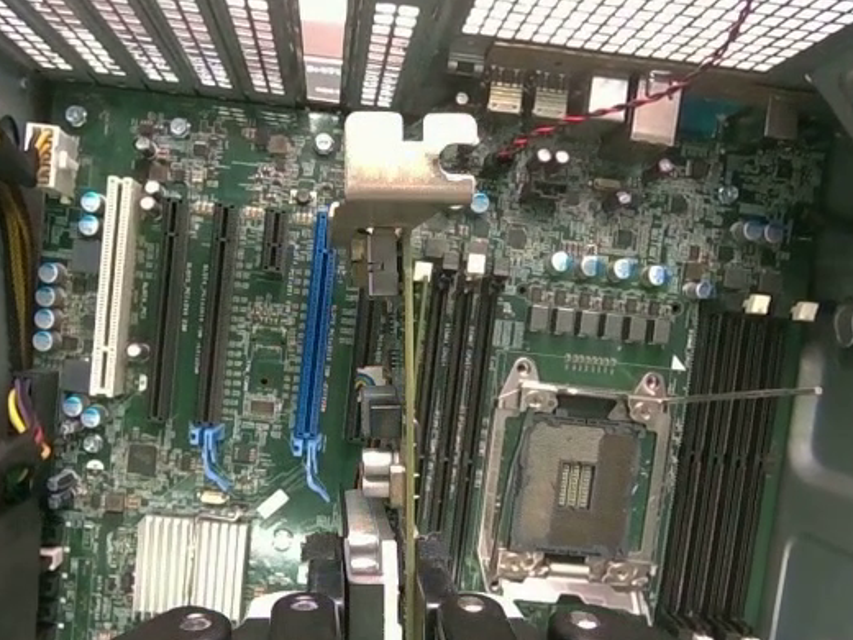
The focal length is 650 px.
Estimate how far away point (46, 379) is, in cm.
25.3
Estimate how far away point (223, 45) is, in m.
0.207
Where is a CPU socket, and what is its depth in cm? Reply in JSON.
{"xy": [576, 480], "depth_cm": 27.4}
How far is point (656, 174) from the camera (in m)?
0.263
